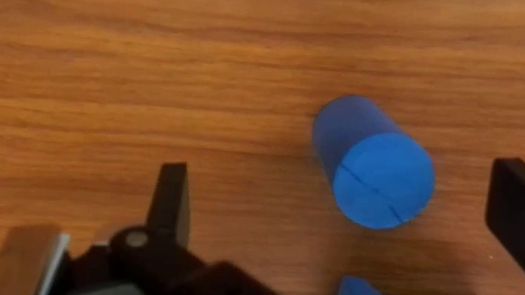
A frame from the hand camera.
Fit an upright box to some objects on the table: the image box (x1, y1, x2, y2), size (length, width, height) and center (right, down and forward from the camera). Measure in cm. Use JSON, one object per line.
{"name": "blue cylinder", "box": [312, 95, 435, 228], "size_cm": [3.3, 3.0, 6.3], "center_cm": [3.6, 0.0, 20.0]}

